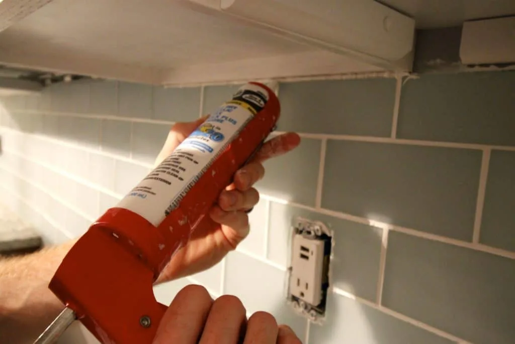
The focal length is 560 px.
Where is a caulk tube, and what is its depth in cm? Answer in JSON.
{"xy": [198, 171], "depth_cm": 45.7}
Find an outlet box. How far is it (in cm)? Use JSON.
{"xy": [310, 268], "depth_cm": 59.1}
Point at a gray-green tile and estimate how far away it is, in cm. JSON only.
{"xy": [404, 185], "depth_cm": 52.1}
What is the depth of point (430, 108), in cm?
50.2
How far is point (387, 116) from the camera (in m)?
0.530
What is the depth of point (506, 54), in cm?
44.8
